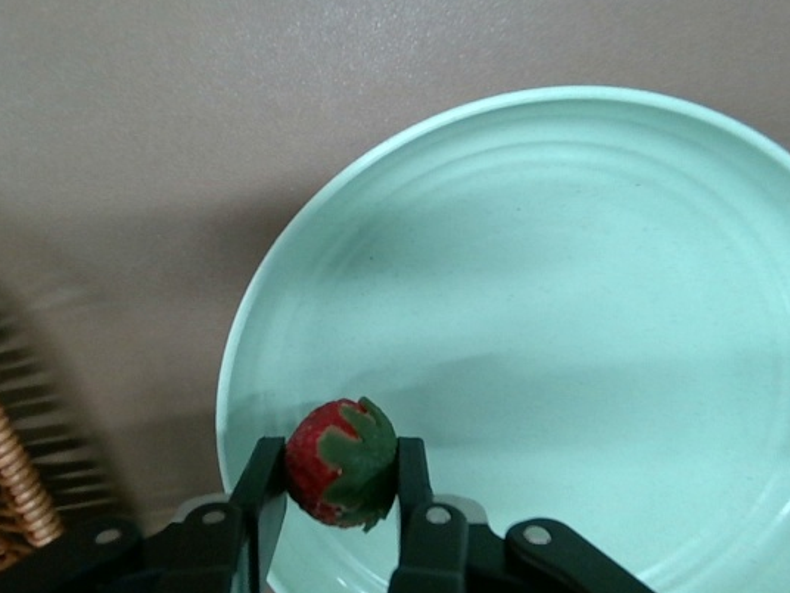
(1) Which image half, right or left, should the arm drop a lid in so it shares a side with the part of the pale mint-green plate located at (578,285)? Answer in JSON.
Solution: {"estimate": "right"}
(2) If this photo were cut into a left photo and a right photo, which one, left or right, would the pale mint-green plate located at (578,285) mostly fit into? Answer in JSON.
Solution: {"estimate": "right"}
